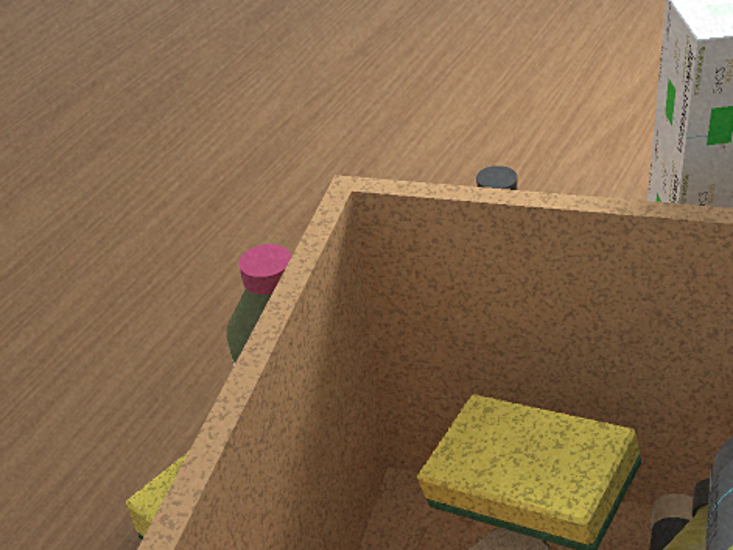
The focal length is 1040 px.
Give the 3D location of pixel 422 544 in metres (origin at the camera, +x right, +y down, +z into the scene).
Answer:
(0.034, 0.163, 0.627)

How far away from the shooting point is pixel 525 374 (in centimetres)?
59.0

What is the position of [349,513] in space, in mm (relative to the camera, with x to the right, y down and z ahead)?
(-10, 137, 598)

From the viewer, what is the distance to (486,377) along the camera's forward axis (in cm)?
60.0

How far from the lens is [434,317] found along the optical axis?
1.907 feet

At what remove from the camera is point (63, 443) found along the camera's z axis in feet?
2.39

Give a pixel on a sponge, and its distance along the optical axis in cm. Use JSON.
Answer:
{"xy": [533, 471], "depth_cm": 49.2}

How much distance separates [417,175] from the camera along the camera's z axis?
94.5 cm

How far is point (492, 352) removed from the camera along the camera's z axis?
1.924 feet

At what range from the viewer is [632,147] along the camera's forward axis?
3.112 ft

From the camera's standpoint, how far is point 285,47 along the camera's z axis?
45.87 inches
